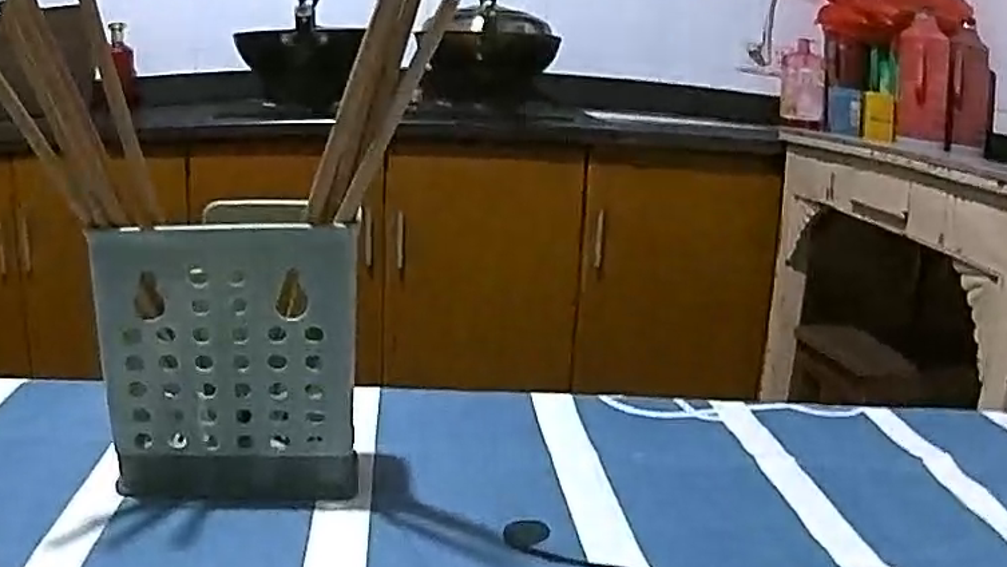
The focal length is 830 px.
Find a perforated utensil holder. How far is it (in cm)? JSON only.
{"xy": [228, 355], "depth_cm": 39.8}
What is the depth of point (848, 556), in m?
0.378
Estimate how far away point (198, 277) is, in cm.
38.3
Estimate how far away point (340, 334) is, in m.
0.398
